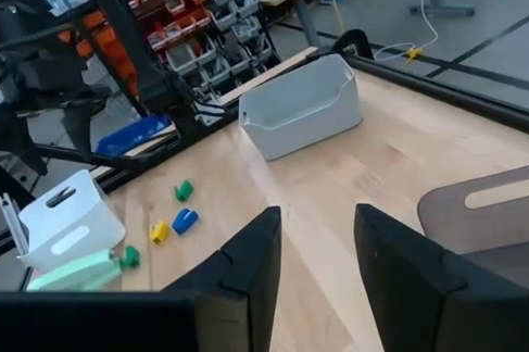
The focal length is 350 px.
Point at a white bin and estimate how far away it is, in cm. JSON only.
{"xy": [320, 90], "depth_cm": 65.5}
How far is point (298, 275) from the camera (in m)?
0.383
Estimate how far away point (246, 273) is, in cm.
6.4
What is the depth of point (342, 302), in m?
0.338
